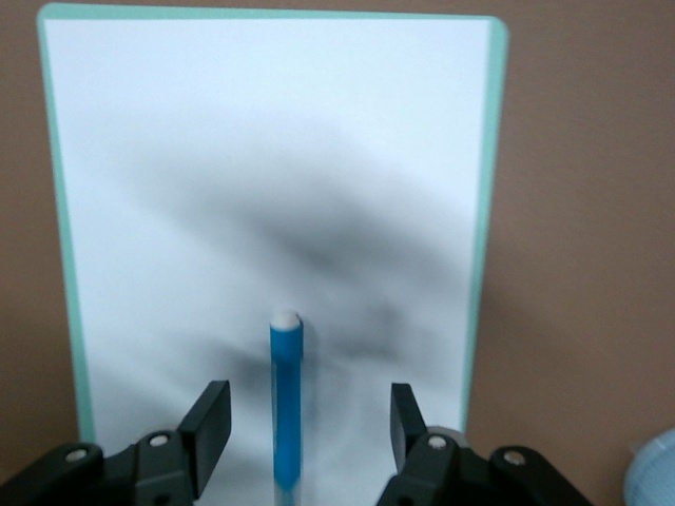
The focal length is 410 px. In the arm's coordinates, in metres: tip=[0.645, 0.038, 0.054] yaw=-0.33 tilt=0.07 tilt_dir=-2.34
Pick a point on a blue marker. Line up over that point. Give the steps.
Blue marker: at (287, 324)
Going straight down, the gripper lands at: (321, 346)
Error right in the image ~ -0.018 m
Error up in the image ~ 0.015 m
Image right, in the arm's axes = (cos(yaw), sin(yaw)) = (cos(-0.33), sin(-0.33)) = (0.946, -0.324)
Image up, in the arm's axes = (-sin(yaw), cos(yaw)) = (0.324, 0.946)
Move = error right * image right + error up * image up = -0.018 * (0.946, -0.324) + 0.015 * (0.324, 0.946) = (-0.012, 0.020) m
New position = tip + move = (0.645, 0.038) + (-0.012, 0.020) = (0.633, 0.058) m
Length of the move = sqrt((-0.012)**2 + 0.020**2) = 0.023 m
Already lined up (within 0.02 m)? 0.023 >= 0.02, so no
